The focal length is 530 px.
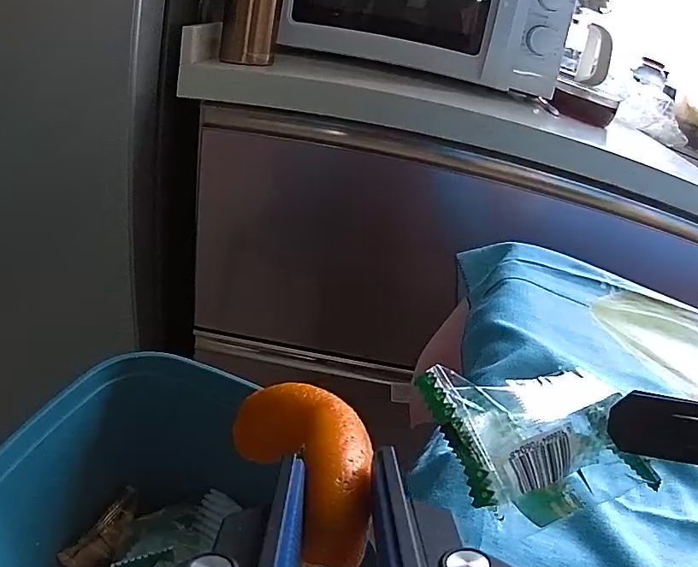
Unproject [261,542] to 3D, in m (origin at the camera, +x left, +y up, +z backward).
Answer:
(0.016, -0.047, -0.086)

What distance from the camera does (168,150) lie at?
597 millimetres

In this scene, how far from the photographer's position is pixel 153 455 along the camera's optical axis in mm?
335

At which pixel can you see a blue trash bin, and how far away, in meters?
(29, 464), 0.247 meters

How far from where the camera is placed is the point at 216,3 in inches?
23.11

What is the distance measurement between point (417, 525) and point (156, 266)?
0.611m

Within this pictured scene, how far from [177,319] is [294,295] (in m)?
0.188

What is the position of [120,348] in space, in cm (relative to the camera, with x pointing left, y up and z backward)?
(29.4, -8.0, -63.0)

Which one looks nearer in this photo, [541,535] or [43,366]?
[541,535]

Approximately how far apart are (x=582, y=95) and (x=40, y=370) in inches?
36.58

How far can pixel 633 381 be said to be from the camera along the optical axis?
298 millimetres

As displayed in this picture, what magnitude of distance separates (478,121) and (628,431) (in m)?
0.480

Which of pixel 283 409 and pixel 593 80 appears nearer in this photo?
pixel 283 409

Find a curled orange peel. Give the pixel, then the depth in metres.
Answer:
(328, 464), 0.124 metres

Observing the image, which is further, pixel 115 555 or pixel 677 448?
pixel 115 555

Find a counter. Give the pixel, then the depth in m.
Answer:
(414, 108), 0.555 m

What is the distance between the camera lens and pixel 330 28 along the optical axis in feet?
2.274

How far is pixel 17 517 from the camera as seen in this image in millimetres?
237

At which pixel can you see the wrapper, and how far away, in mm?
(517, 456), 129 mm

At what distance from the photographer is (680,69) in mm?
996

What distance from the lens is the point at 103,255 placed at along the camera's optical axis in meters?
0.566
